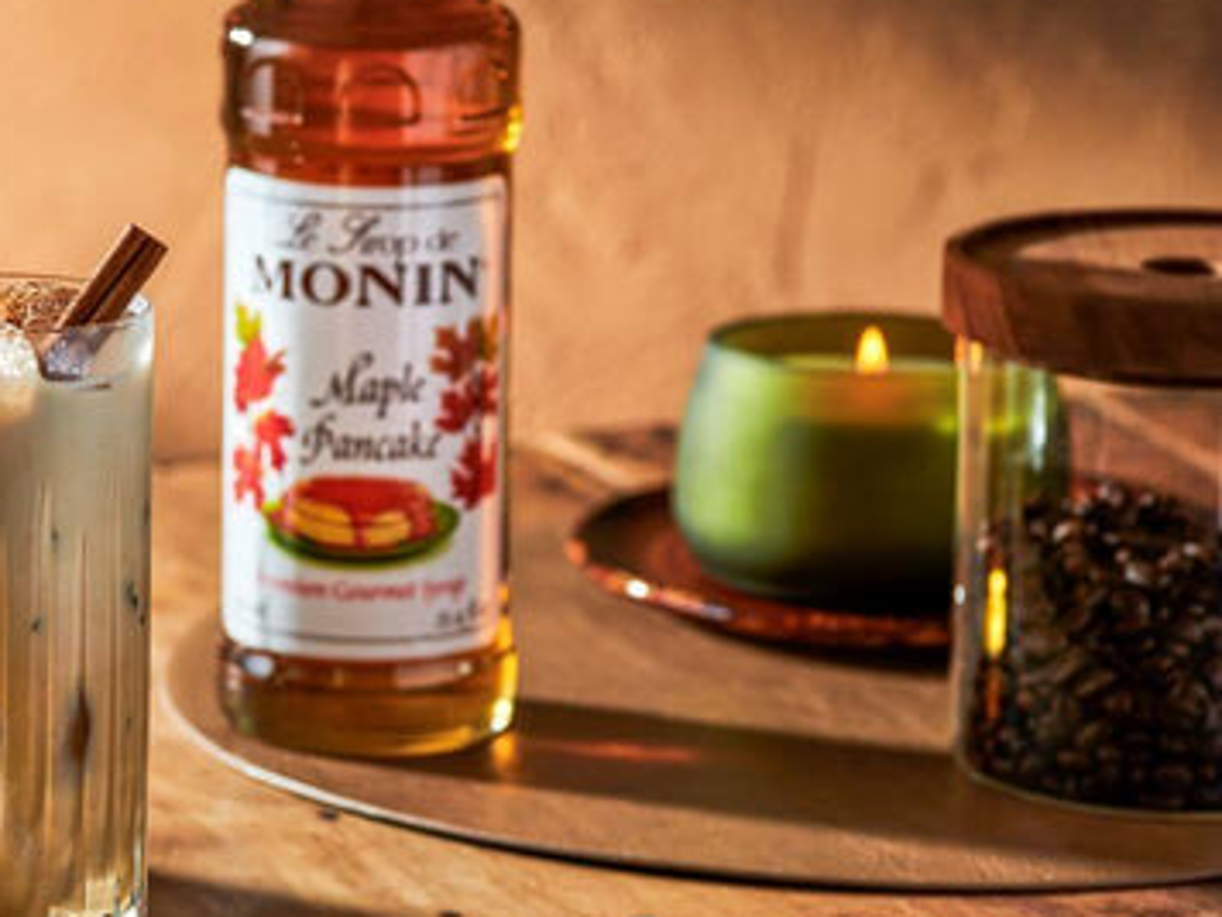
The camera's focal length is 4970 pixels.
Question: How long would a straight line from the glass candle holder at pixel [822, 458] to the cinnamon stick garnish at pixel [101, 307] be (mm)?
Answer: 385 millimetres

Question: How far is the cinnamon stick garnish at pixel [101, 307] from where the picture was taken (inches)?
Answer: 40 inches

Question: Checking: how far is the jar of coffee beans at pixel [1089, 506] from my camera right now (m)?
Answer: 1.22 metres

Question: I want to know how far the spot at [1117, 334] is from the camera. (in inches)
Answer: 47 inches

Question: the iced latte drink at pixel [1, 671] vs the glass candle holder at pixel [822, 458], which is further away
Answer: the glass candle holder

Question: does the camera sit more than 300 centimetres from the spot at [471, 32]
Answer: no

